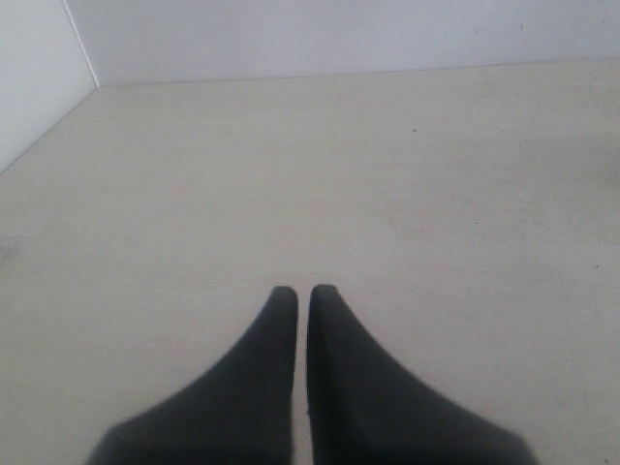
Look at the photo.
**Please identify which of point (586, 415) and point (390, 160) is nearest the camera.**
Point (586, 415)

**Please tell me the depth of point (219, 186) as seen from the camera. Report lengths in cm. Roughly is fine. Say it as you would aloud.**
Forty-seven centimetres

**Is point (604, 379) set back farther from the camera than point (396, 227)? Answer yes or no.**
No

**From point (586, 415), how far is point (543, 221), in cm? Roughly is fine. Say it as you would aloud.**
Sixteen centimetres

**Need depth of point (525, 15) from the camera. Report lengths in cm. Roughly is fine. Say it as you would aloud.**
Fifty-nine centimetres

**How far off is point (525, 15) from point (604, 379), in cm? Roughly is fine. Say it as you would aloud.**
Forty-eight centimetres

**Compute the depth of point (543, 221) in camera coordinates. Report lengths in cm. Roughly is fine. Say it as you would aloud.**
Thirty-six centimetres

